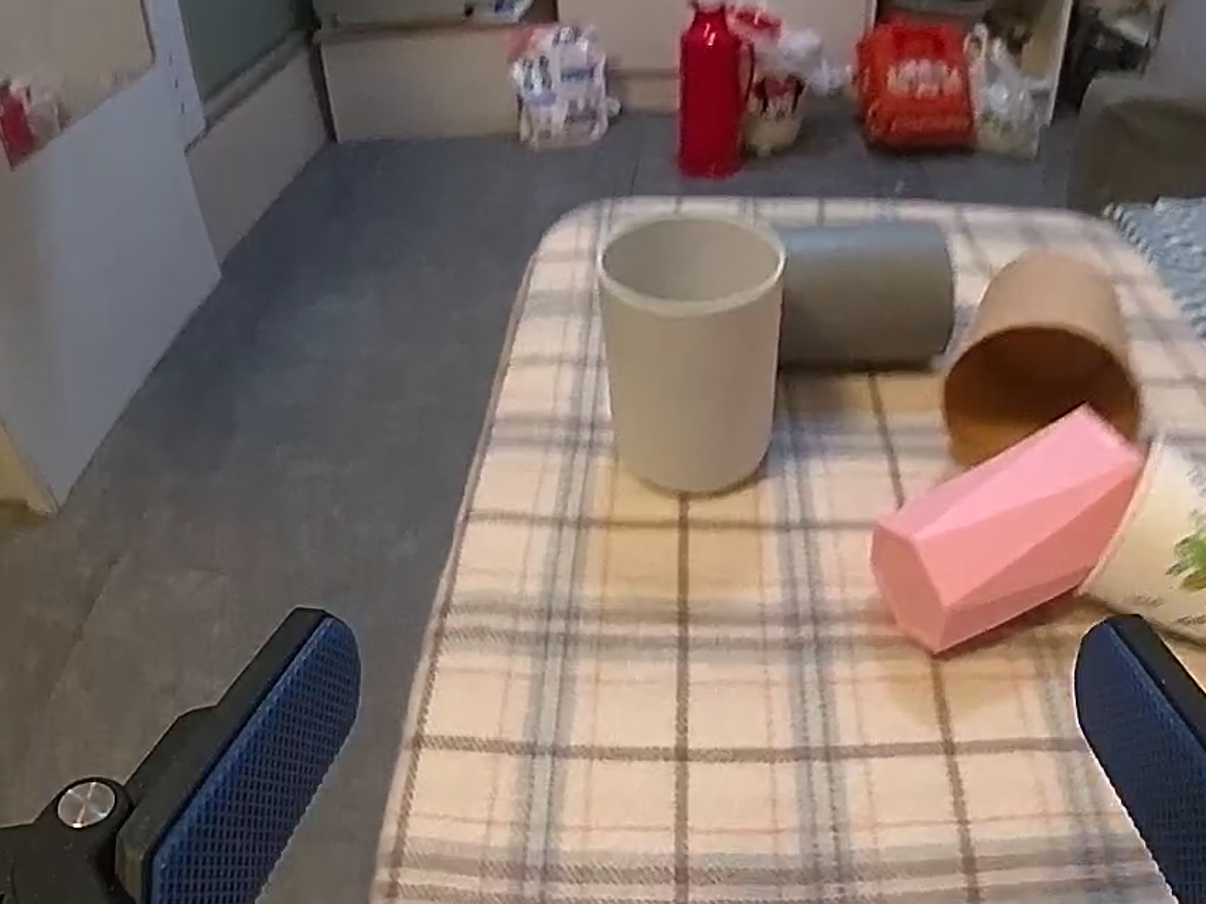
1. Suppose the image is a map with north at the top. Is the pink faceted cup at (1011,536) north of the brown paper cup at (1049,351)?
no
2. If the beige cup at (688,408) were pushed toward the right edge of the photo, would it get horizontally farther from the brown paper cup at (1049,351)?
no
3. If the gripper were lined up over the beige cup at (688,408) but meant to reach the pink faceted cup at (1011,536), which way should it shift in the image, right or left?
right
4. Trimming one side off the image so that the brown paper cup at (1049,351) stays in, which side goes, the right or left?
left
